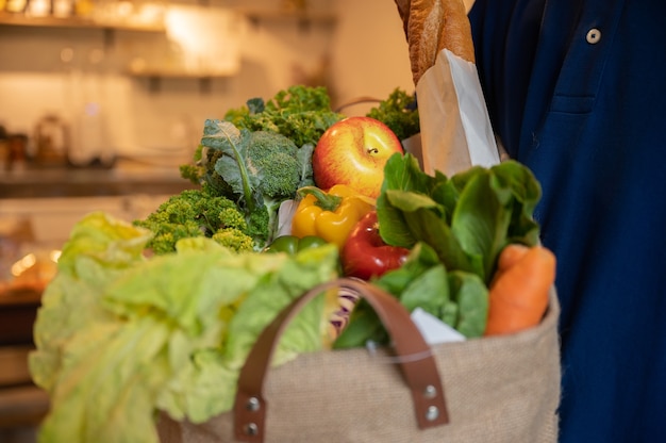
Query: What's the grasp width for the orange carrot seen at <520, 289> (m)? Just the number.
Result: 0.04
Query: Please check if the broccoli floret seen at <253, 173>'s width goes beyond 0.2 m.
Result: no
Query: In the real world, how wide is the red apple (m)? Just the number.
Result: 0.08
